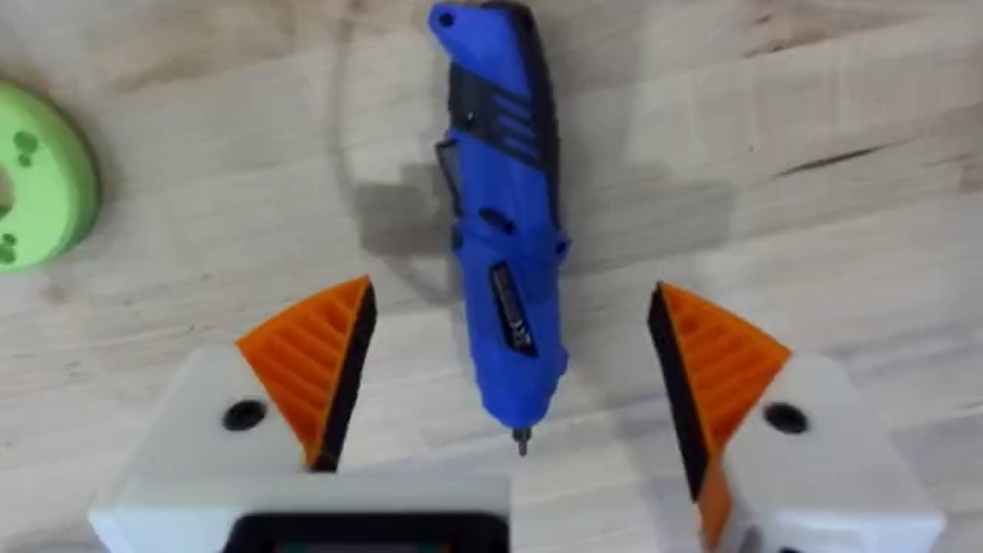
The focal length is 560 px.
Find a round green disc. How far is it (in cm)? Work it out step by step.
Location: (46, 162)
Opposite edges: (49, 103), (49, 260)
Span in the image = 260 - 103 = 157 px
Real span ~ 7.3 cm
Depth = focal length * real span / span in the image = 560 * 7.3 / 157 = 26.0 cm
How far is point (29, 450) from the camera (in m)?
0.327
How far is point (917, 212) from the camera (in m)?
0.297
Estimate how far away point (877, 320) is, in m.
0.319
